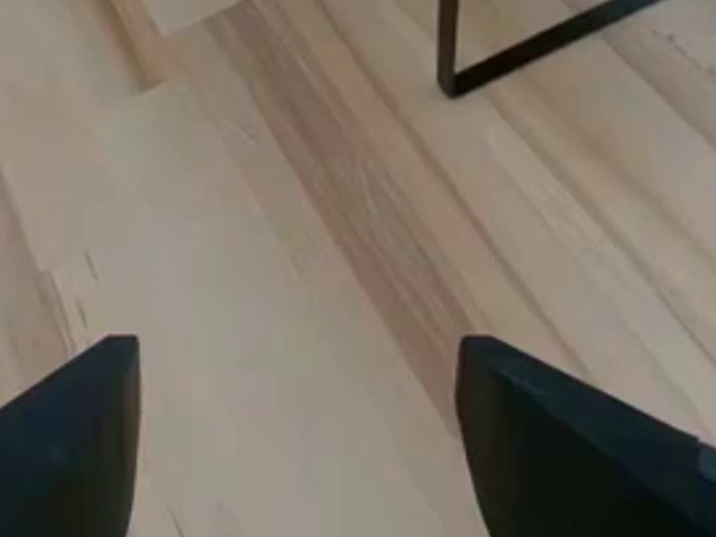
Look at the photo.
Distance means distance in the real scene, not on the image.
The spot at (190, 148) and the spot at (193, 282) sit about 6.4 cm from each other.
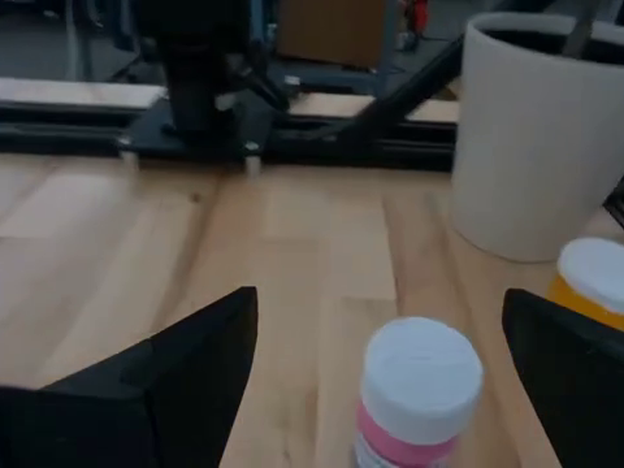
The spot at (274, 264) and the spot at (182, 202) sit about 11.0 cm from each other.
